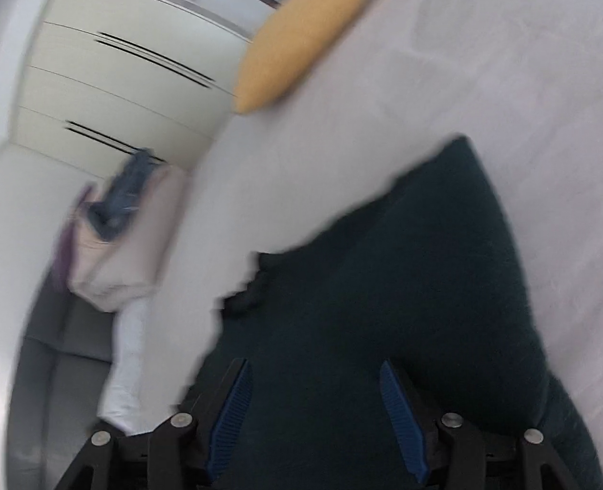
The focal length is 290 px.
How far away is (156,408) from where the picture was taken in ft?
1.775

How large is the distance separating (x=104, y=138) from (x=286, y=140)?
214.8cm

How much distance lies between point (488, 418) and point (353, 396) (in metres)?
0.080

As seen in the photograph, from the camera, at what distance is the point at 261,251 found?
0.338 metres

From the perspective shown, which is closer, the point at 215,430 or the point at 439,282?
the point at 215,430

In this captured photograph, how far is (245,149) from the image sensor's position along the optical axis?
25.53 inches

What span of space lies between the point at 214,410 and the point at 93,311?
169.0 centimetres

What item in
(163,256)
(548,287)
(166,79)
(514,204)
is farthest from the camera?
(166,79)

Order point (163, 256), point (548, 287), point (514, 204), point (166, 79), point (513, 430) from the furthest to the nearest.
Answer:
point (166, 79), point (163, 256), point (514, 204), point (548, 287), point (513, 430)

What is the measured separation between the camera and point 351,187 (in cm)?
24.3

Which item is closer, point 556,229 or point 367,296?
point 556,229

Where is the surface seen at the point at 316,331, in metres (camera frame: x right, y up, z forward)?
(0.009, -0.055, 0.180)

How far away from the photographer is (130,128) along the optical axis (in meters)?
1.806

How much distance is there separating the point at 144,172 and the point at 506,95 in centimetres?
135.6

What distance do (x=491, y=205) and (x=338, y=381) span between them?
0.409 ft

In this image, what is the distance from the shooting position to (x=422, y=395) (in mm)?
79

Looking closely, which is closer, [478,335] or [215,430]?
[215,430]

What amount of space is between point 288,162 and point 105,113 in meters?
2.125

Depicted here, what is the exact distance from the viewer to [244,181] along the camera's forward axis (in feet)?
1.729

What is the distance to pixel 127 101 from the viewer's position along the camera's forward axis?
165.0 centimetres

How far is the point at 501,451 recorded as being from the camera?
5.1 cm

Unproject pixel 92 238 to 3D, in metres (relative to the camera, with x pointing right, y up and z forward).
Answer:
(-0.816, 0.055, 0.935)

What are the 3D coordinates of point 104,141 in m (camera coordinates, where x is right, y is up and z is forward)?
(-1.523, 0.864, 1.810)
